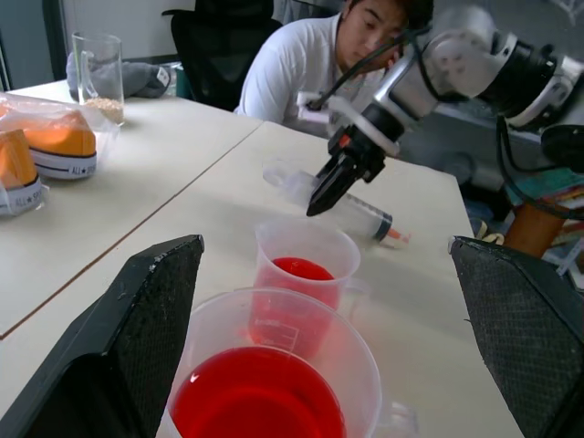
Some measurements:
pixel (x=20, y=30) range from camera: 86.6 cm
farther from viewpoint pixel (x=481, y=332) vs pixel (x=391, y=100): Pixel (x=391, y=100)
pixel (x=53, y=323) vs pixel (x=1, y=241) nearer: Pixel (x=53, y=323)
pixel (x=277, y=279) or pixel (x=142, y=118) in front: Pixel (x=277, y=279)
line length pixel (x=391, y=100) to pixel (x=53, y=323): 33.9 cm
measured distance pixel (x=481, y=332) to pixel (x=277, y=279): 17.6 cm
